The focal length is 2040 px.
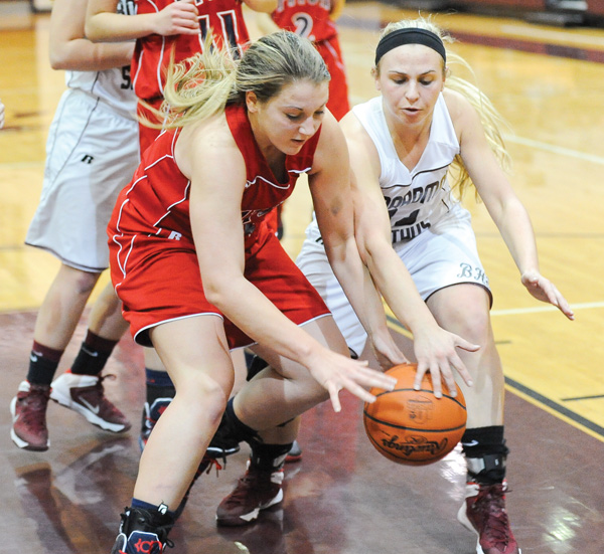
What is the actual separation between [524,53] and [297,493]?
2053 cm

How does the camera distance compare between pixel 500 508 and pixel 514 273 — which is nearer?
pixel 500 508

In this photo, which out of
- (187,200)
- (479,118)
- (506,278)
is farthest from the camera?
(506,278)

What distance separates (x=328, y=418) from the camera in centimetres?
724

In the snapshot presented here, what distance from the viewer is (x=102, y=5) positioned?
643 centimetres

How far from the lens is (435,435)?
16.6 ft

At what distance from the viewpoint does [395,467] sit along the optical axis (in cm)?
652

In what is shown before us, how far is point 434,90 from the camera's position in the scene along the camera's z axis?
222 inches

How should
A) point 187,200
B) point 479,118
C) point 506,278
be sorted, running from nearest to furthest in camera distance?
point 187,200, point 479,118, point 506,278

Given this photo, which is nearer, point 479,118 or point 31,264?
point 479,118

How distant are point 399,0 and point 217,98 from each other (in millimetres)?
32680

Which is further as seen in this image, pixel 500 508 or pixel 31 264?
pixel 31 264

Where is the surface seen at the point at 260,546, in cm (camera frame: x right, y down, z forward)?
(-11, 74, 558)

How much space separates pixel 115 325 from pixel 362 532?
1689mm

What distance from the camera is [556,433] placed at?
6.88 meters

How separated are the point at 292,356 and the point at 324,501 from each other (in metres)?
1.32

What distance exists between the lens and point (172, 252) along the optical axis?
5418 millimetres

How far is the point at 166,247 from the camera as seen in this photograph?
542cm

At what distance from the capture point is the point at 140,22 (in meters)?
6.27

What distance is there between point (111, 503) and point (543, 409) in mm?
1929

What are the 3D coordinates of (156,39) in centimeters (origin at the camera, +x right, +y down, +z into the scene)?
(-45, -74, 638)

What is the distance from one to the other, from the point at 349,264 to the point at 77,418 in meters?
2.00

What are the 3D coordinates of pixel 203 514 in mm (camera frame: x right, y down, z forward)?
(-286, 692, 5945)
